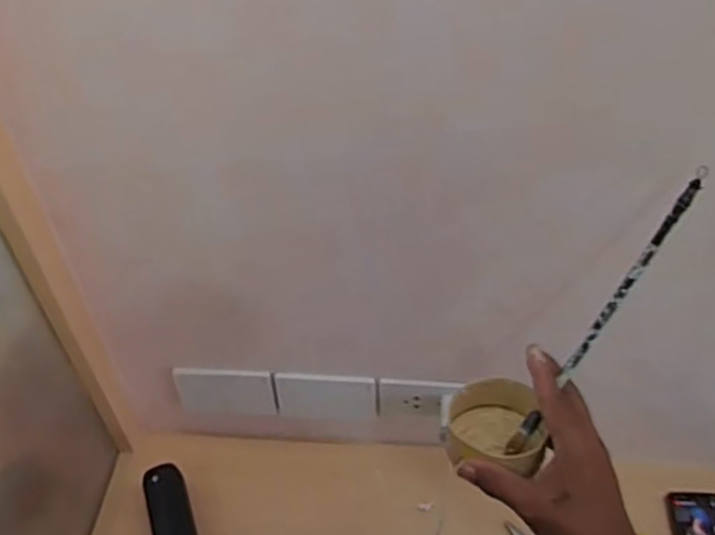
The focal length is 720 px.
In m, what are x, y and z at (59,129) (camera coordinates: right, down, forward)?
(-0.265, -0.123, 0.642)

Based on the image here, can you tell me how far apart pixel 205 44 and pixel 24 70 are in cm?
15.0

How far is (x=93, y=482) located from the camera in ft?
2.929

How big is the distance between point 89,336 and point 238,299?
169 mm

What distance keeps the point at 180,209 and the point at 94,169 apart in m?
0.089

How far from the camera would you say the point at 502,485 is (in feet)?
1.807

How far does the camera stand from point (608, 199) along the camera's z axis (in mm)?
628

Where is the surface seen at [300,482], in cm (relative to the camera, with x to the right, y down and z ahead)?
(-6.8, 25.8, 87.0)

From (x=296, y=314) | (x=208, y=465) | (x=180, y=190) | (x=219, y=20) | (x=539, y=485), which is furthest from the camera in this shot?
(x=208, y=465)

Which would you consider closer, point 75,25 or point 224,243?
point 75,25

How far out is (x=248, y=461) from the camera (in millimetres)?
885

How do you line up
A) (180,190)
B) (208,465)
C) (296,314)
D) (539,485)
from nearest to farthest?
(539,485) < (180,190) < (296,314) < (208,465)

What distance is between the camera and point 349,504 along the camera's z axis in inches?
33.82

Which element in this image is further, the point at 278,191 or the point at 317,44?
the point at 278,191

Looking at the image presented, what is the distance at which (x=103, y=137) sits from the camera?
65.9 cm

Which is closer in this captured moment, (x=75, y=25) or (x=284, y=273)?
(x=75, y=25)

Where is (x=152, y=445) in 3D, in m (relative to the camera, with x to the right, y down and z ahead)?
(-0.260, 0.226, 0.915)

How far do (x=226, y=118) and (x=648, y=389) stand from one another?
1.789 ft

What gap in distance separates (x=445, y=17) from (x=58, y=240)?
427 millimetres

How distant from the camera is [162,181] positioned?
2.292 ft

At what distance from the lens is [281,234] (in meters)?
0.737

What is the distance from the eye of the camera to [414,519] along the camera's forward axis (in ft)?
2.815

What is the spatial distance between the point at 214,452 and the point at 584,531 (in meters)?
0.507
